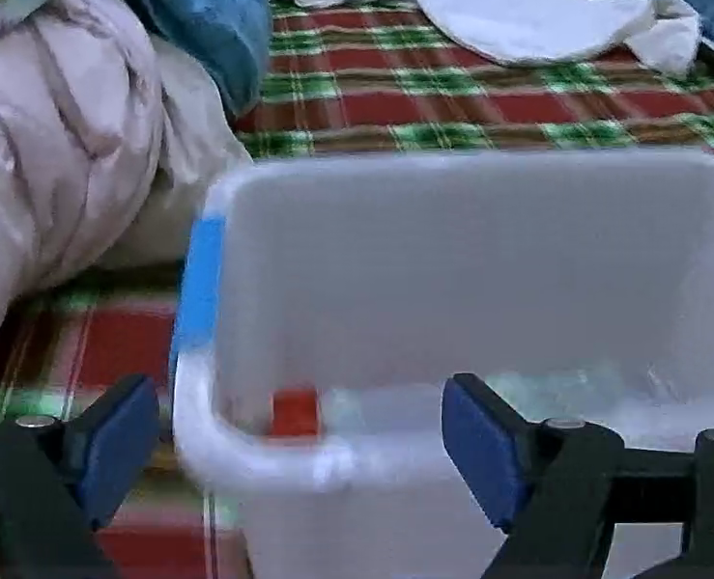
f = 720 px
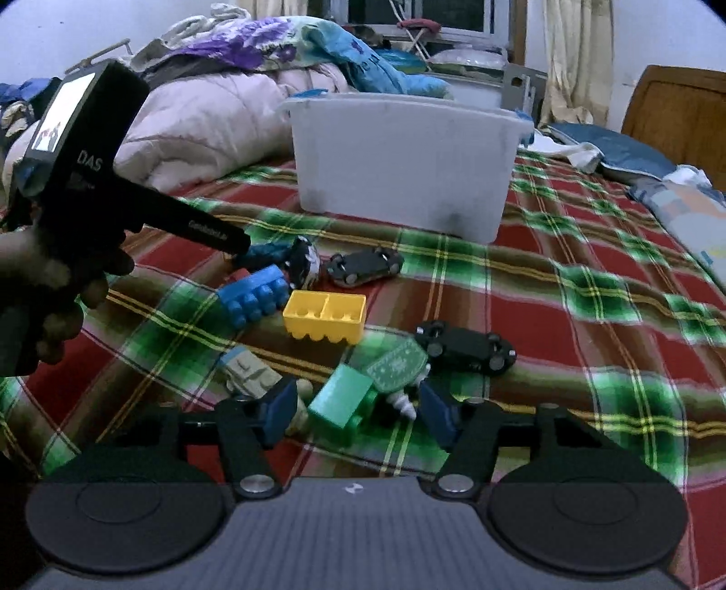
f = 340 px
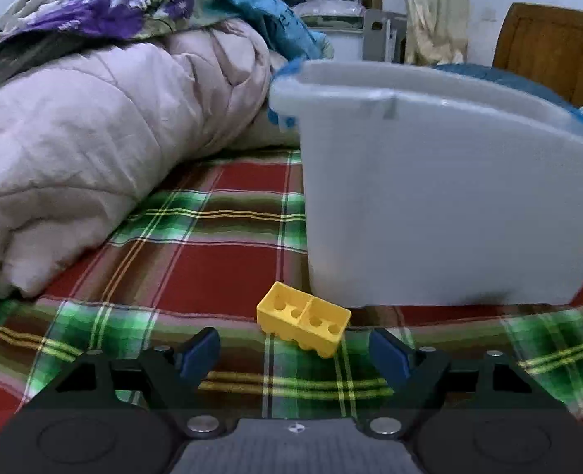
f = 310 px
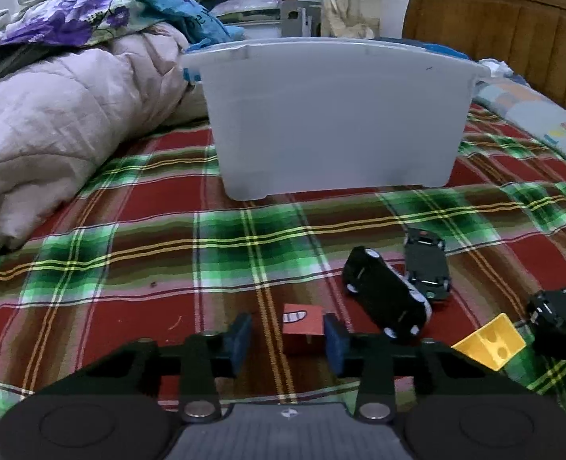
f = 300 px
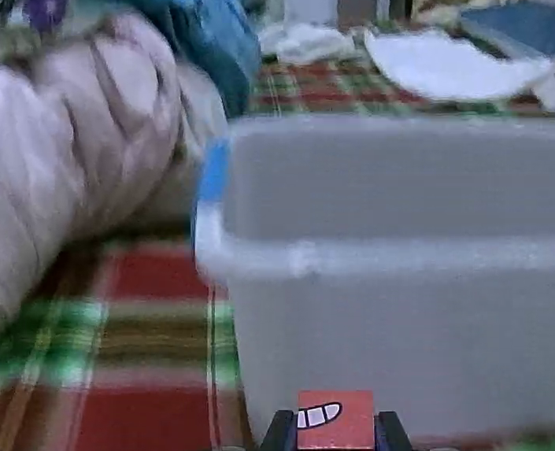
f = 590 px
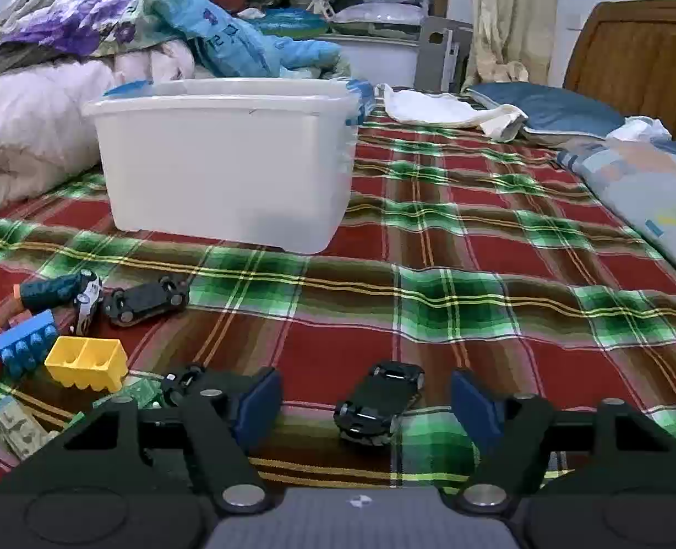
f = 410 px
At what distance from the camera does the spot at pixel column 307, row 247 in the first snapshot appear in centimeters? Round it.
Approx. 35 centimetres.
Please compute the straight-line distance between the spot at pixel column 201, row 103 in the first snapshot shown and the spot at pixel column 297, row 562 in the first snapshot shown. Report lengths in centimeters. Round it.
Approx. 34 centimetres.
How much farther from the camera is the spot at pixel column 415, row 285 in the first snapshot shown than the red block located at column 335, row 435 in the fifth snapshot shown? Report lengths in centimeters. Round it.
24 centimetres.
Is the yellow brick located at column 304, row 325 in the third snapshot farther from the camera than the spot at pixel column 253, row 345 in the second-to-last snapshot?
Nope.
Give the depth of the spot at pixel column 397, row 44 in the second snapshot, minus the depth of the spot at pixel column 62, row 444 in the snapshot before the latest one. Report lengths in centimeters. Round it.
176 centimetres.
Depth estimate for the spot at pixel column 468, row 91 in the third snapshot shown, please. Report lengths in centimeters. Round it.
Approx. 24 centimetres.
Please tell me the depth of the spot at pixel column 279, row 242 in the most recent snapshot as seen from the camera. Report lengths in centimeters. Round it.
Approx. 37 centimetres.
